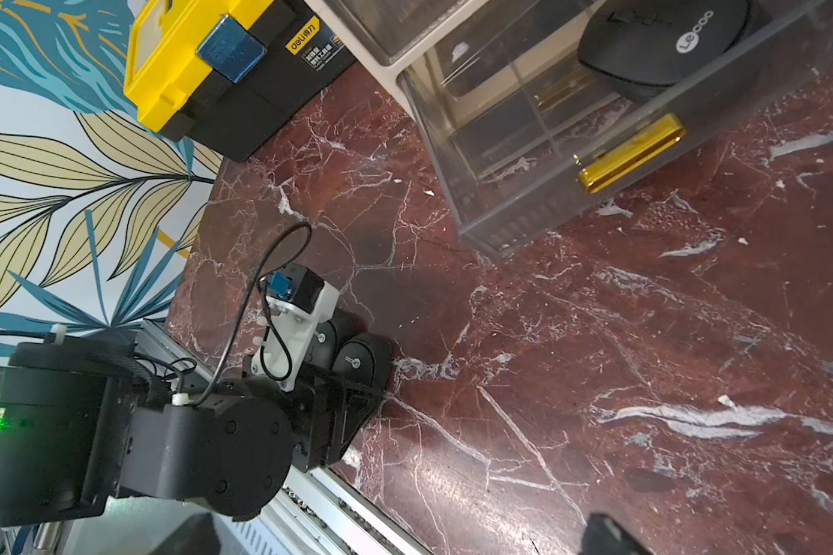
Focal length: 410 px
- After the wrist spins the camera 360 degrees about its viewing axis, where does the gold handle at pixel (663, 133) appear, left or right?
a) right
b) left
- a
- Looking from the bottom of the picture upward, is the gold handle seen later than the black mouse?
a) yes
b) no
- b
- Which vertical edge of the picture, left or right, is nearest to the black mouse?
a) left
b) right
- b
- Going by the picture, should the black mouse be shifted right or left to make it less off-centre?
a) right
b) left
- b
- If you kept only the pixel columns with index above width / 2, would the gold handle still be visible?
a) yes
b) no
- a
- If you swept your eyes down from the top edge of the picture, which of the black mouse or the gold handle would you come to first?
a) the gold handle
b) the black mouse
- b
